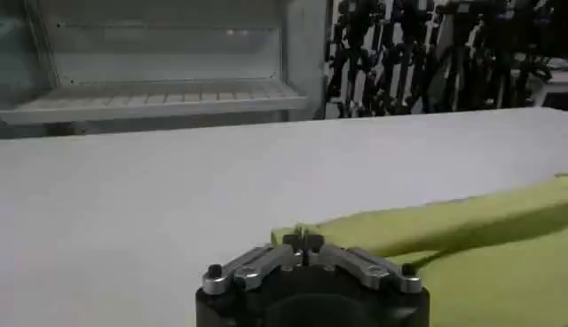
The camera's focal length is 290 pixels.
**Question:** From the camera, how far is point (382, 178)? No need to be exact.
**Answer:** I'd estimate 37 centimeters.

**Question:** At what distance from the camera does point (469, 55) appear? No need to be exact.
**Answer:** Somewhere near 133 centimeters.

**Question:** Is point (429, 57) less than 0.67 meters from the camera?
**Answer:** no

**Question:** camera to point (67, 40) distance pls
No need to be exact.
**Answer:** Point (67, 40) sits about 107 centimeters away.

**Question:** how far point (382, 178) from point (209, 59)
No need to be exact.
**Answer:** About 107 centimeters apart.

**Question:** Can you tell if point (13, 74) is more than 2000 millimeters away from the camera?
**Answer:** no

